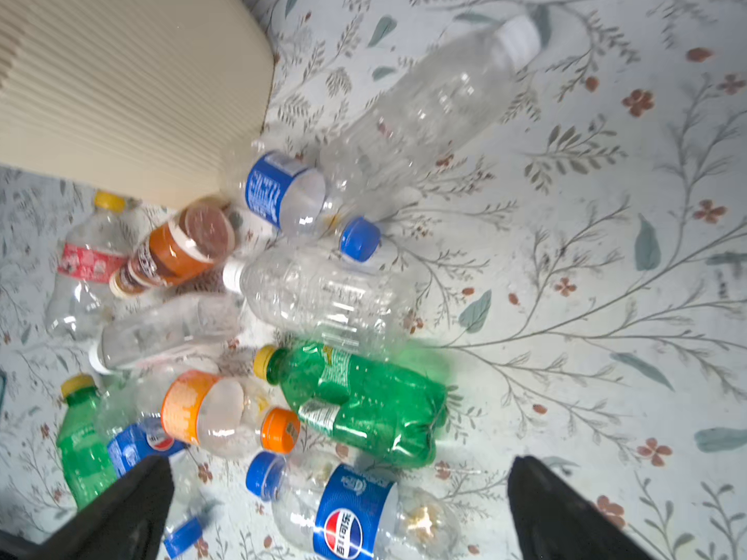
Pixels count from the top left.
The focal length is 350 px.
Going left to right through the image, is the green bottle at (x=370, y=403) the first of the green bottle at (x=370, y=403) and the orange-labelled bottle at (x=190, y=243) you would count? no
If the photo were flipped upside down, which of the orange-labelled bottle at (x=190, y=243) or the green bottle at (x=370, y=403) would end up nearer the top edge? the green bottle
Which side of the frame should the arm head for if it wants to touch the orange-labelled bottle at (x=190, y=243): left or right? left
